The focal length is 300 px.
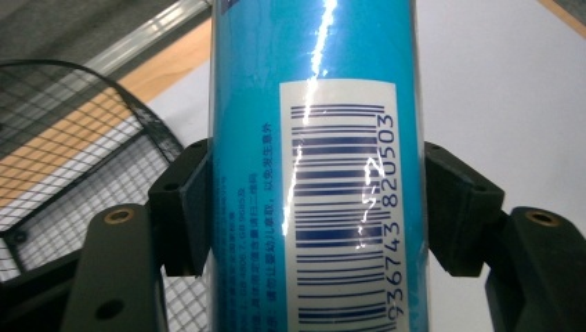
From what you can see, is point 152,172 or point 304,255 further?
point 152,172

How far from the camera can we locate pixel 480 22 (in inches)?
14.26

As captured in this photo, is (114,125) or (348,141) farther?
(114,125)

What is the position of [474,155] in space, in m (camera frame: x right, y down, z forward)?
(0.196, -0.011, 0.322)

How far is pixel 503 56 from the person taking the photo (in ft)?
1.152

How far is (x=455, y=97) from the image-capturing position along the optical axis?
0.338 metres

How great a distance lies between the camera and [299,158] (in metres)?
0.066

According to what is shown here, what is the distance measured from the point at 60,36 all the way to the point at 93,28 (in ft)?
0.357

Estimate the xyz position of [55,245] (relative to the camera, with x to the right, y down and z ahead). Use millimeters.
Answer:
(-245, 82, 307)

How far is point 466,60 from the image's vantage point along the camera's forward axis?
0.350 m

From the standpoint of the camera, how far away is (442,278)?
0.292 m

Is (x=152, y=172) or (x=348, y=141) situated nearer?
(x=348, y=141)

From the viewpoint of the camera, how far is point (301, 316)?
0.205 feet

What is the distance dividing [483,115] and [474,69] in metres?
0.057

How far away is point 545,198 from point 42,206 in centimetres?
53.1

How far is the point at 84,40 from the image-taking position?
0.967 meters

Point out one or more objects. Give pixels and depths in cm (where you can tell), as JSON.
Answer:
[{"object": "wire basket", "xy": [68, 151]}, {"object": "can", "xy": [314, 166], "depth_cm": 6.5}, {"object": "white barcode label", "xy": [339, 208], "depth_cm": 6.4}]

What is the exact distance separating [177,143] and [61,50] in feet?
3.121
